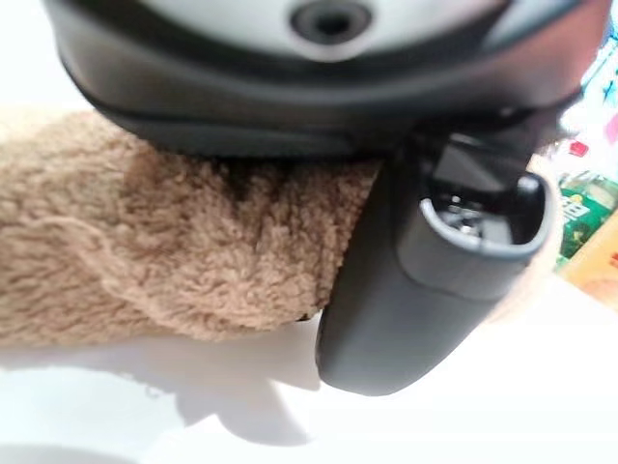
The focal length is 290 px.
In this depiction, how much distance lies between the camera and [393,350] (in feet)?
0.25

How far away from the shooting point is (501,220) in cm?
5.7

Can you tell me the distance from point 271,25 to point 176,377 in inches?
4.42

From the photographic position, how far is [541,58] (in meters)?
0.05

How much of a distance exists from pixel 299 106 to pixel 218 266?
0.137 feet

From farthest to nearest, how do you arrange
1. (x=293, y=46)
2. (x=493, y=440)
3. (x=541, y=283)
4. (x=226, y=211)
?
(x=493, y=440) → (x=541, y=283) → (x=226, y=211) → (x=293, y=46)

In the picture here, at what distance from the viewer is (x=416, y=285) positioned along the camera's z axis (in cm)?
6.1

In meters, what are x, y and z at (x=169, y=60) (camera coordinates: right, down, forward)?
(-0.023, -0.028, 0.044)

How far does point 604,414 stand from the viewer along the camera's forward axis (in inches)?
6.25

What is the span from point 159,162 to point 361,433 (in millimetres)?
120

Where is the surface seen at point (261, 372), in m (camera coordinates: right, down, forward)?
(-0.025, 0.053, 0.121)

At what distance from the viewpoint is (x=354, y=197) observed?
0.07m

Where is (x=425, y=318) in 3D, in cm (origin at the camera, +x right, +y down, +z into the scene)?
(2.3, 1.7, 6.7)

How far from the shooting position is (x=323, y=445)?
0.11 metres

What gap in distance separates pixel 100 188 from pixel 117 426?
0.07 meters

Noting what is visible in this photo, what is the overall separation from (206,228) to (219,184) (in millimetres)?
11

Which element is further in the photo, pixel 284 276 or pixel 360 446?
pixel 360 446

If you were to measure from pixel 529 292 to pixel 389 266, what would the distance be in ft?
0.20

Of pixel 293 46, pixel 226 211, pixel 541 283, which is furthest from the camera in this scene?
pixel 541 283

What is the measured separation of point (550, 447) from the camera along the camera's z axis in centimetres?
13.8

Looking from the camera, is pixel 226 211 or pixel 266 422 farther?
pixel 266 422

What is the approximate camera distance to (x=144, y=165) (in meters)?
0.07

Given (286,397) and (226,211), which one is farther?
(286,397)
